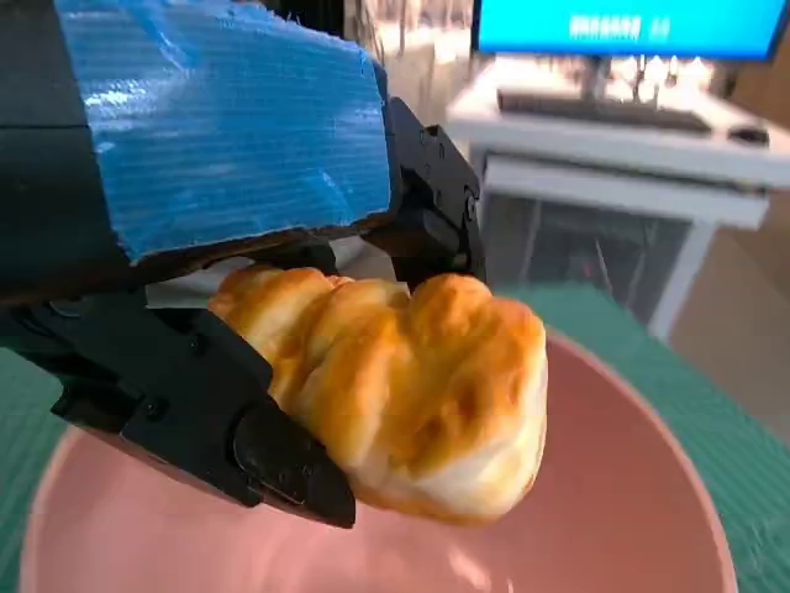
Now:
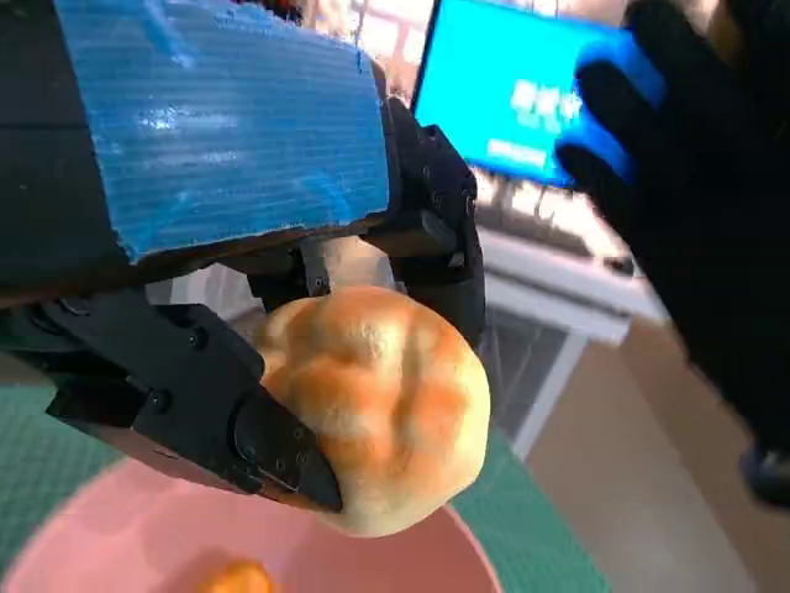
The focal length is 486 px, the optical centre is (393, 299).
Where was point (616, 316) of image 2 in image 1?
[751, 195]
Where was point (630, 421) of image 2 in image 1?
[770, 329]
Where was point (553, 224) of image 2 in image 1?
[658, 103]
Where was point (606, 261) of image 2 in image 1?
[731, 132]
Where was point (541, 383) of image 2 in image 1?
[660, 292]
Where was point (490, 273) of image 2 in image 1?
[587, 169]
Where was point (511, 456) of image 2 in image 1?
[647, 335]
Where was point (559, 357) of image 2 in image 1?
[679, 260]
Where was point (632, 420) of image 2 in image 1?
[773, 327]
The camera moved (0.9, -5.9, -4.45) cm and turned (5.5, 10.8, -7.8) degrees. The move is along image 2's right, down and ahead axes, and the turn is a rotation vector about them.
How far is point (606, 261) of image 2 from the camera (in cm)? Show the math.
Same point in image 1: (731, 132)
Lens distortion: small
Without the rotation = (731, 132) rotated by (-5.5, -10.8, 7.8) degrees = (618, 232)
Disparity in y = 232 - 261 = -29 px
Pixels from centre = 232 - 299 = -67 px
Depth = (focal length * move down - pixels from centre * move ahead) / disparity = (486 * (-5.9) - (-67) * (-4.45)) / (-29) = (-2867.4 - 298.15) / (-29) = -3165.55 / (-29) = 109.2 cm
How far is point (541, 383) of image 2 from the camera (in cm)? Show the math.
Same point in image 1: (660, 292)
Lens distortion: small
Without the rotation = (660, 292) rotated by (-5.5, -10.8, 7.8) degrees = (548, 365)
Disparity in y = 365 - 383 = -18 px
Pixels from centre = 365 - 299 = 66 px
Depth = (focal length * move down - pixels from centre * move ahead) / disparity = (486 * (-5.9) - 66 * (-4.45)) / (-18) = (-2867.4 - (-293.7)) / (-18) = -2573.7 / (-18) = 143.0 cm
